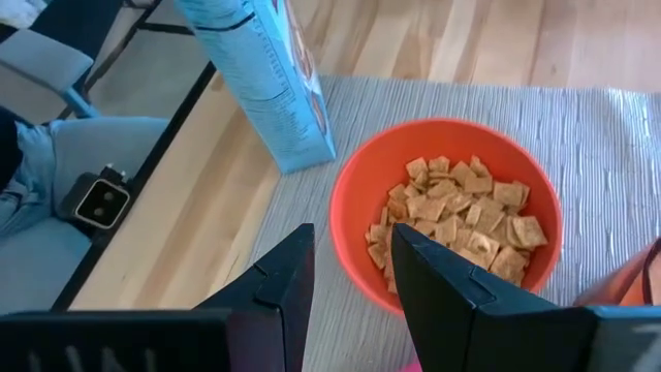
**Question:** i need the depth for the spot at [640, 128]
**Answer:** 29.1cm.

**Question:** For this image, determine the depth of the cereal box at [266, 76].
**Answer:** 22.0cm.

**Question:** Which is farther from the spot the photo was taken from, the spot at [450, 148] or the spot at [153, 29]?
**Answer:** The spot at [153, 29].

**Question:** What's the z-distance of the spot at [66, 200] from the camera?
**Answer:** 32.8cm.

